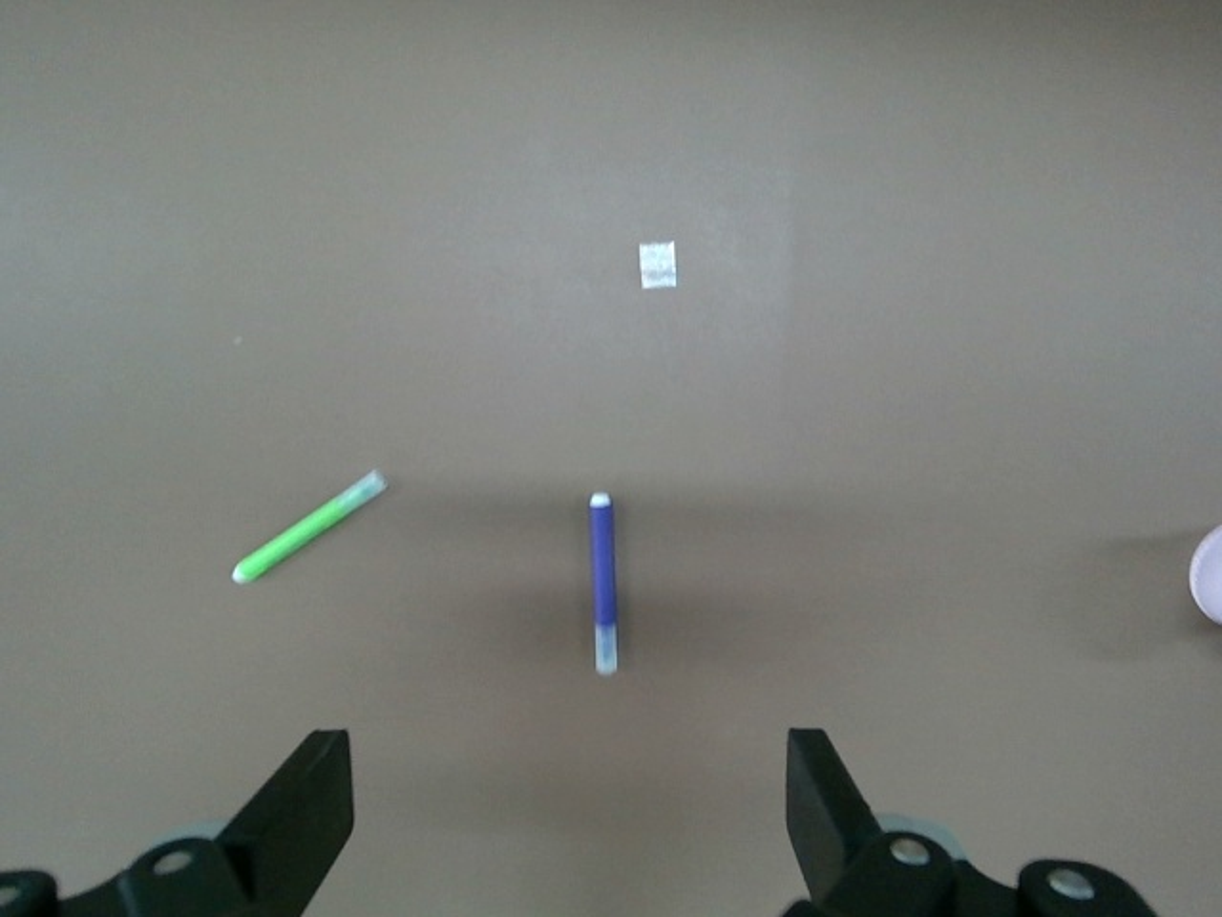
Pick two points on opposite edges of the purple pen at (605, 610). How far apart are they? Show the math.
Actual size ≈ 13.7 cm
Edge pixels: (600, 493), (608, 674)
Size in pixels = √((608 - 600)² + (674 - 493)²) = 181 px
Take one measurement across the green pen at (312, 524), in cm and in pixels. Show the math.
Actual size ≈ 13.8 cm
Edge pixels: (233, 579), (383, 476)
Size in pixels = √((383 - 233)² + (579 - 476)²) = 182 px
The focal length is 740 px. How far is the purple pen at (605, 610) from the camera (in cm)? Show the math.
Distance = focal length × actual size / size in pixels = 740 × 13.7 / 181 = 56.0 cm
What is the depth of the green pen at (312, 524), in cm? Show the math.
Distance = focal length × actual size / size in pixels = 740 × 13.8 / 182 = 56.1 cm
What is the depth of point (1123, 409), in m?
0.510
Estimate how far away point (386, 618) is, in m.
0.555
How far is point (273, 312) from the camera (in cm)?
52.2
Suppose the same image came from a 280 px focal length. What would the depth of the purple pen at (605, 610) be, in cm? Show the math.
Distance = focal length × actual size / size in pixels = 280 × 13.7 / 181 = 21.2 cm
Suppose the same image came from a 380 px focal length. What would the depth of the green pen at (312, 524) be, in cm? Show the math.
Distance = focal length × actual size / size in pixels = 380 × 13.8 / 182 = 28.8 cm
